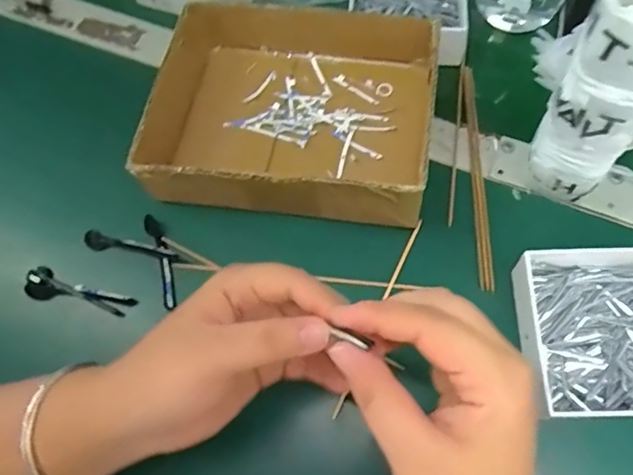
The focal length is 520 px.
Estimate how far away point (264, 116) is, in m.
0.37
